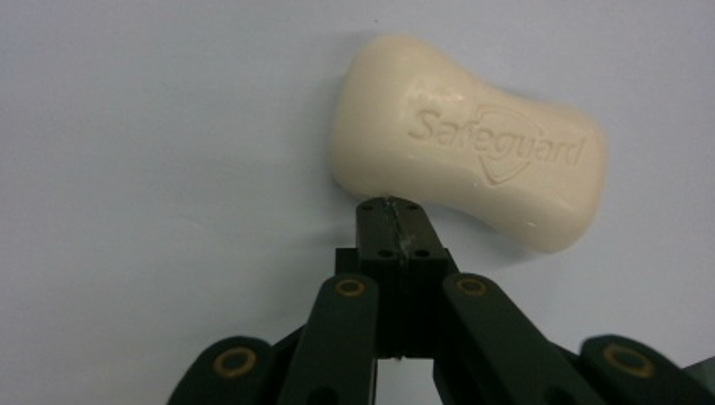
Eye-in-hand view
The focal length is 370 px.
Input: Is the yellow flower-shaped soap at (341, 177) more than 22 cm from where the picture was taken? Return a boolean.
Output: No yellow flower-shaped soap in view, so I can't say.
